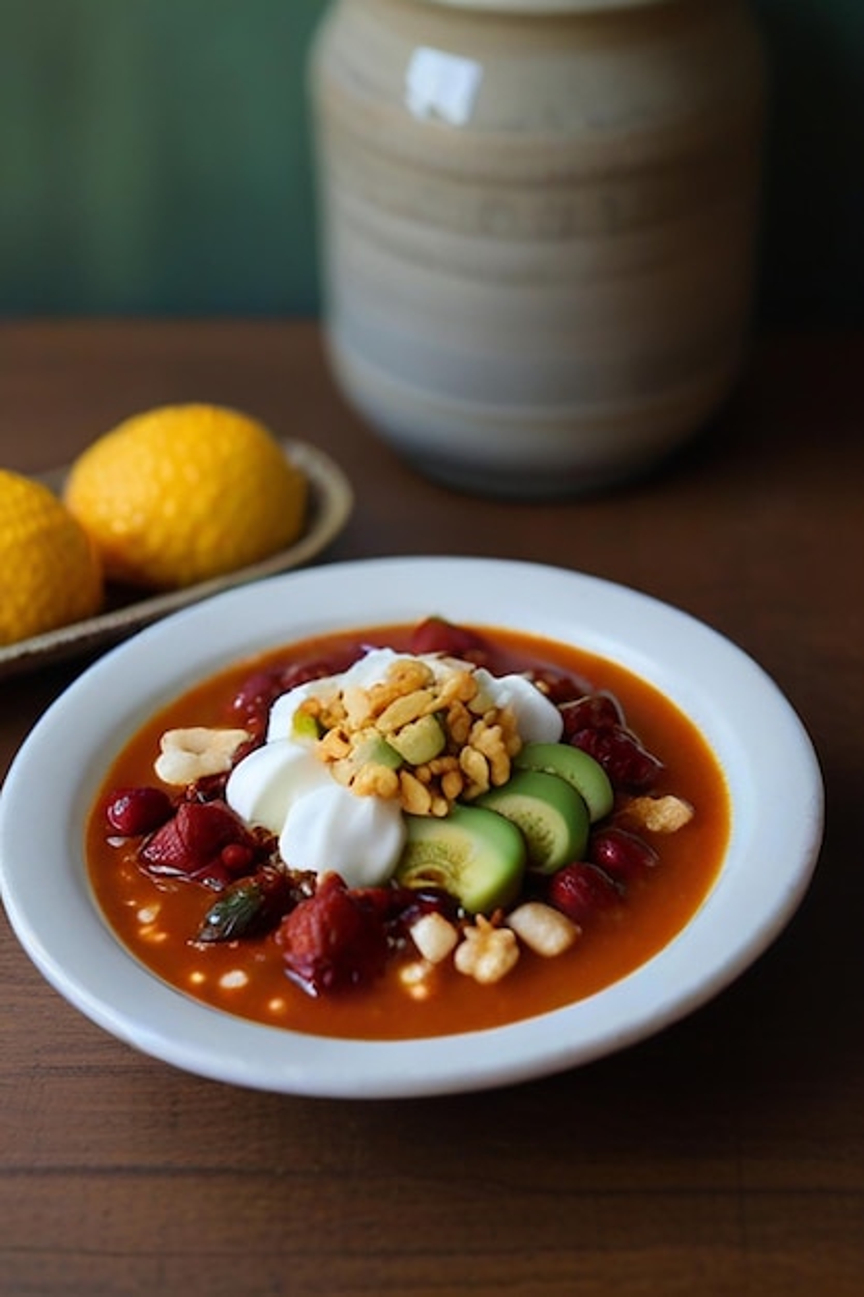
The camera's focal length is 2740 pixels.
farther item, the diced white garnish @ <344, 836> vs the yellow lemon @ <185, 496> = yellow lemon
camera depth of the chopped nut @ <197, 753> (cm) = 77.5
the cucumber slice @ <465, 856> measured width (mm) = 32
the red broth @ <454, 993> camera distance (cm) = 68.8
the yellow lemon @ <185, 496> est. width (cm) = 5.8
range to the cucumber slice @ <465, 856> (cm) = 71.7
